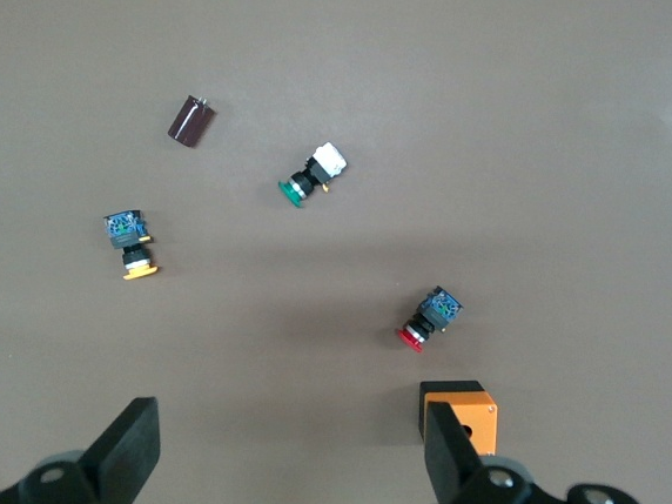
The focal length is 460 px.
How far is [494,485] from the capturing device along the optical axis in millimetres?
103

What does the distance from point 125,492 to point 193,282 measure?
0.449 metres

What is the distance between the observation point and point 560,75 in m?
0.522

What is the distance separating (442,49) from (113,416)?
2.007 feet

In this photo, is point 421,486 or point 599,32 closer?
point 599,32

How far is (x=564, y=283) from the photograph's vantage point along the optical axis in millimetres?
566

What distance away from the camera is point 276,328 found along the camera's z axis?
57.0 centimetres

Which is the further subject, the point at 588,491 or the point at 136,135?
the point at 136,135

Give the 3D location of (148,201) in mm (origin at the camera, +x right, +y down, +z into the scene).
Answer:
(-226, -61, 540)

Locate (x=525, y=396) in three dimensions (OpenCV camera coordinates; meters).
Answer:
(0.244, 0.186, 0.591)

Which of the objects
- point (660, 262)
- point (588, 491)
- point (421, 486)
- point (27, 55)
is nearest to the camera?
point (588, 491)

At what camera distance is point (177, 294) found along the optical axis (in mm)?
561

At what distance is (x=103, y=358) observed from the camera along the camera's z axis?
1.882ft

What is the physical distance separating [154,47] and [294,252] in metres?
0.285

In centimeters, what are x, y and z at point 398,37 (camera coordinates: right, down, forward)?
(7.1, -24.4, 51.2)

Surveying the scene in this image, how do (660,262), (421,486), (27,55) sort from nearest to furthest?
(27,55) → (660,262) → (421,486)

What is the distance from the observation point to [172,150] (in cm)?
53.0

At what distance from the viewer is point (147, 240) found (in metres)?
0.531

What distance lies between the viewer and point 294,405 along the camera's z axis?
589 mm

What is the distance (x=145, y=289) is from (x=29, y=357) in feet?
0.590

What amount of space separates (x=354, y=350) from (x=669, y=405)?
416mm

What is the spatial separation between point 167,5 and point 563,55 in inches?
17.89

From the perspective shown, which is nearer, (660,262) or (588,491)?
(588,491)
